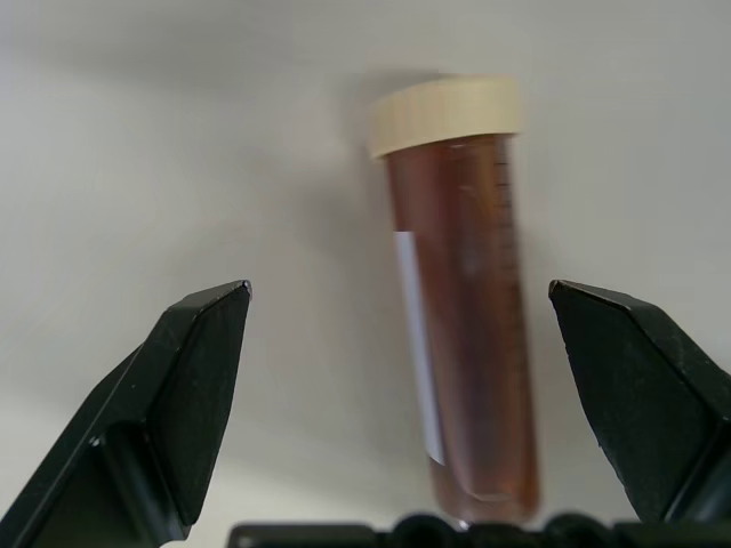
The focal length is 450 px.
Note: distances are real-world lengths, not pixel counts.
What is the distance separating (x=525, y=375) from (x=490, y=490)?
0.028 meters

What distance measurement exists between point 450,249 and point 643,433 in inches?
1.90

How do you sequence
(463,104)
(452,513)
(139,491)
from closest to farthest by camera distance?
(139,491) < (463,104) < (452,513)

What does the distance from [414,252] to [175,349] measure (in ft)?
0.178

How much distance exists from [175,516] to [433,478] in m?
0.065

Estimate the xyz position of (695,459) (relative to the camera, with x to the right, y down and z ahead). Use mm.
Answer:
(47, 26, 62)

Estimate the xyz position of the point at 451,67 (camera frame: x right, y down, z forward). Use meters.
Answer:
(0.022, -0.050, 0.108)

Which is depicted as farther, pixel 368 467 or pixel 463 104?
pixel 368 467

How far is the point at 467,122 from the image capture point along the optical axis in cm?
8.9

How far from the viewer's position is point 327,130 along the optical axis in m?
0.112

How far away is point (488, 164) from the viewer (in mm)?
93

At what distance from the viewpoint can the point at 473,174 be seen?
0.304ft

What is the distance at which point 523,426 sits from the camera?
0.105 meters

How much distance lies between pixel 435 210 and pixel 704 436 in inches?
2.34

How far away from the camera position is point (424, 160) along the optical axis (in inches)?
3.71

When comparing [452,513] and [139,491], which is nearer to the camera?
[139,491]

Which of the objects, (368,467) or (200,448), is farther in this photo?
(368,467)

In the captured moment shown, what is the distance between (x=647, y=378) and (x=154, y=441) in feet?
0.244

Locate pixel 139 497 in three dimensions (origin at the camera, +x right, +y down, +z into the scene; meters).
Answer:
(-0.031, 0.031, 0.062)

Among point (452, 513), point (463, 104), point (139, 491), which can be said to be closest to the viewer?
point (139, 491)

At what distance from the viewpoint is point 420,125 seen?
91 millimetres

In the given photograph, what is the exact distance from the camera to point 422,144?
3.66 inches

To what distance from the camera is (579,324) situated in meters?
0.090
